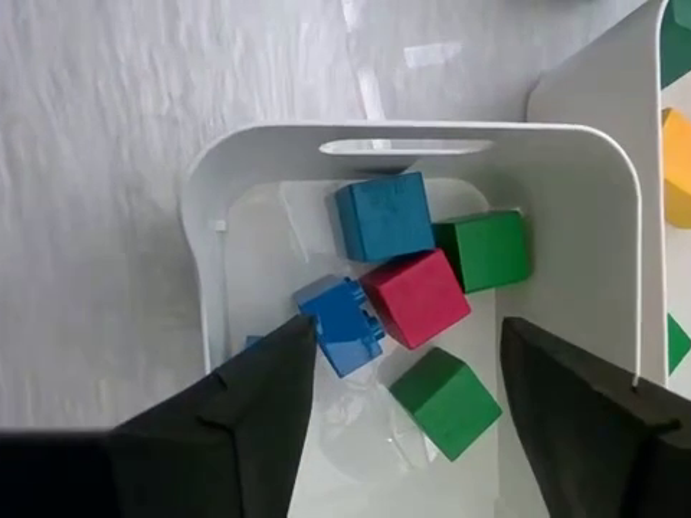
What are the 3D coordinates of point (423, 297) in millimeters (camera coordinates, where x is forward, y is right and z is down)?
(181, 31, 15)

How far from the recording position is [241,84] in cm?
19.7

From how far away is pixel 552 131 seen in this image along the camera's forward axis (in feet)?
0.456

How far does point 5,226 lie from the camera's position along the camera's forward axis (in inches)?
7.19

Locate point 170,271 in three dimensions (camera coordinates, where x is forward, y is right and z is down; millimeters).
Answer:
(195, -72, 5)

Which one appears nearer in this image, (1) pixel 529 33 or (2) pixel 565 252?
(2) pixel 565 252

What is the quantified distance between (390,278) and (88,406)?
5.22 inches

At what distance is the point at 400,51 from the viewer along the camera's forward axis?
209mm

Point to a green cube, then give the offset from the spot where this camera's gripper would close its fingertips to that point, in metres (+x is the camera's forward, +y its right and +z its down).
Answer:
(484, 251), offset (0.079, 0.041, -0.022)

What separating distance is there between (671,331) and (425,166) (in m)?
0.156

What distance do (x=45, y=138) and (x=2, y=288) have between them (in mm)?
60

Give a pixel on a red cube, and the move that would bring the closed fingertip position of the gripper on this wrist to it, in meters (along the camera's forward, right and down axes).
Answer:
(413,300), offset (0.072, 0.011, -0.003)

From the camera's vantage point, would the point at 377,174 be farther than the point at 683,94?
No

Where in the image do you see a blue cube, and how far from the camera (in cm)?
[385, 216], 18.0 cm

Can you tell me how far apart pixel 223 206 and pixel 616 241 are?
0.473 feet

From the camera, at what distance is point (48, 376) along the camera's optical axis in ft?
0.618

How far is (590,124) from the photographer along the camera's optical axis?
0.566 feet

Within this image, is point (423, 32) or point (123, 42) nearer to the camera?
point (123, 42)

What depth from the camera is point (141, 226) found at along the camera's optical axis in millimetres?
192

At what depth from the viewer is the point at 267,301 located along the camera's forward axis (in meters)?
0.202
